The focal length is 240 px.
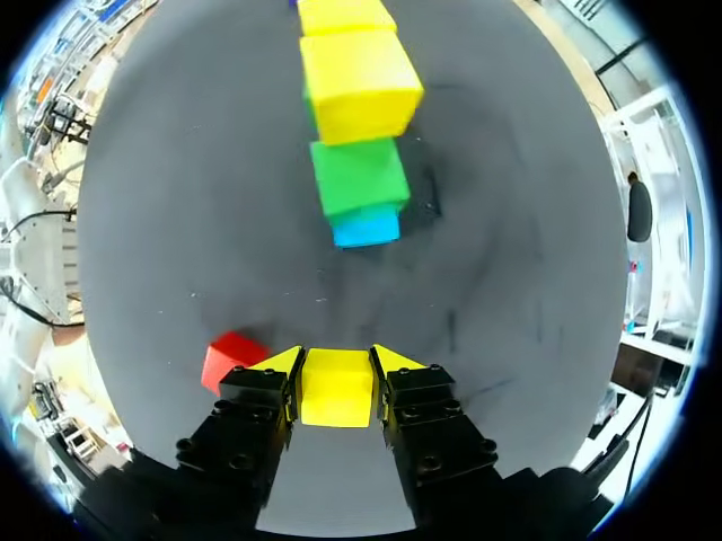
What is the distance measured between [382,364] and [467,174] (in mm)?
129

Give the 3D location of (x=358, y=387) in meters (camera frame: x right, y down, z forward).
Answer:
(0.005, 0.051, 0.087)

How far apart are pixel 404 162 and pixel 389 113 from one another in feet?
0.264

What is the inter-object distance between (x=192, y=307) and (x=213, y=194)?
80 millimetres

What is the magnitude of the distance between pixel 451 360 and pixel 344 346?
7.3 cm

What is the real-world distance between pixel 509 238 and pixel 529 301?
0.169ft

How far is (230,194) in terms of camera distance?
0.139 meters

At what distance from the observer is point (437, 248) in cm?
13.7

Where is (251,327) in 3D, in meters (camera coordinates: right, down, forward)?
(-0.061, 0.042, 0.141)

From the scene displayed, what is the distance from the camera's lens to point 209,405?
0.144 m

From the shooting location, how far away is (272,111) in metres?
0.137

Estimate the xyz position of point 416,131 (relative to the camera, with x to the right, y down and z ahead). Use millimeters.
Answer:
(47, -86, 135)

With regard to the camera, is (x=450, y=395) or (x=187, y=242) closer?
(x=450, y=395)

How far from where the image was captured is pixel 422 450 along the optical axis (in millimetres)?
44

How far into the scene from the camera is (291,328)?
14.0 centimetres

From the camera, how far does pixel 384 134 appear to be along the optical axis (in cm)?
7.5

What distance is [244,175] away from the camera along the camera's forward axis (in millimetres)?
138

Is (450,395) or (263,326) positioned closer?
(450,395)

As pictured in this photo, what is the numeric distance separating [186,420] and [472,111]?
355mm

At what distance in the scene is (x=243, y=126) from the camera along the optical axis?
5.40 inches

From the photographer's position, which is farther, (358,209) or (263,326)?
(263,326)
